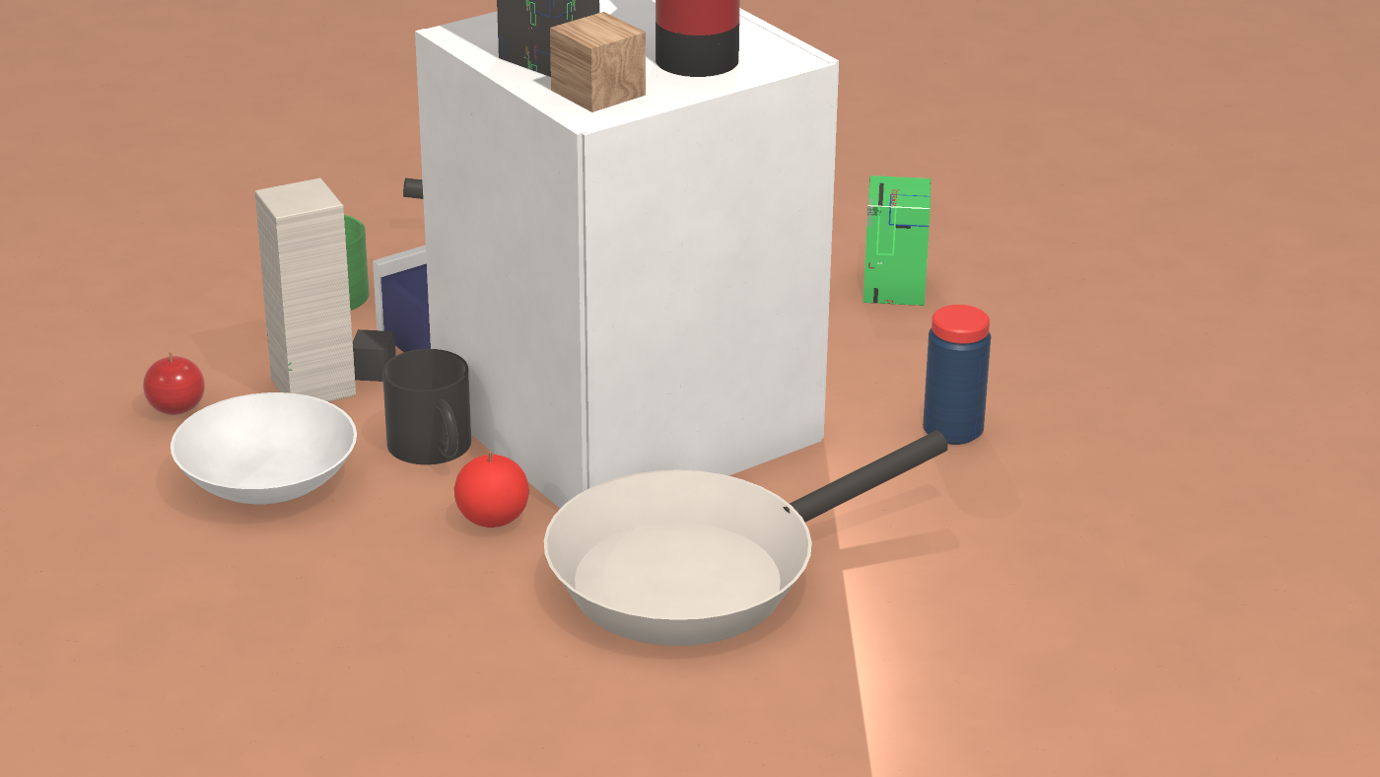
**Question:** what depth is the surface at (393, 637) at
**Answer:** 2.23 meters

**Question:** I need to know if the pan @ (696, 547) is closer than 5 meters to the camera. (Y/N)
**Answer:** Y

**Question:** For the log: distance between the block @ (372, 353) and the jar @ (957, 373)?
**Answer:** 0.60 meters

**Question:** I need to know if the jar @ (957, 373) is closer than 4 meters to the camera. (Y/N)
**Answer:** Y

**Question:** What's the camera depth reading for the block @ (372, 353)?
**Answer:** 2.60 meters

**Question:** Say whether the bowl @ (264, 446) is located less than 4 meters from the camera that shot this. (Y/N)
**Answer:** Y

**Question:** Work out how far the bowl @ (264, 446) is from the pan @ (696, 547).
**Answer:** 0.45 meters

